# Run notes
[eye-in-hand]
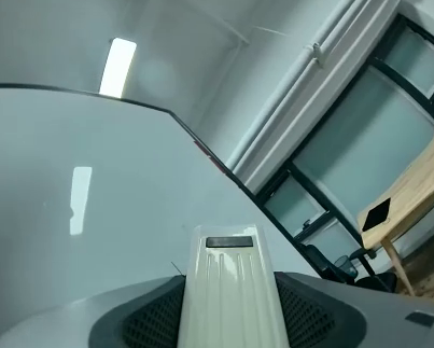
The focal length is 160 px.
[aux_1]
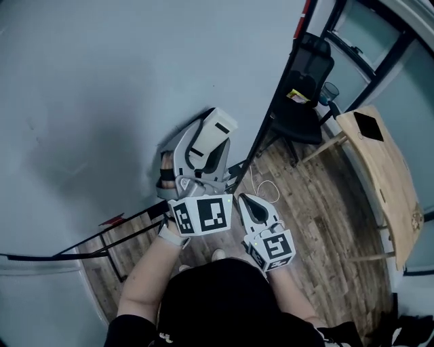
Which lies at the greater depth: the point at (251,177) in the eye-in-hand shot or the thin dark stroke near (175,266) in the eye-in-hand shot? the point at (251,177) in the eye-in-hand shot
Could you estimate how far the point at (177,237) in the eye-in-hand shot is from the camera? 0.162 m
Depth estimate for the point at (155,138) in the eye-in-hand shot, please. 0.319 m
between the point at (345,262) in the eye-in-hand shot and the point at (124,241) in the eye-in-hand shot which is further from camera the point at (345,262) in the eye-in-hand shot
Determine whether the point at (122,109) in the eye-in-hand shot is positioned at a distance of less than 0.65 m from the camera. yes
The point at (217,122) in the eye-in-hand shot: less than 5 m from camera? yes
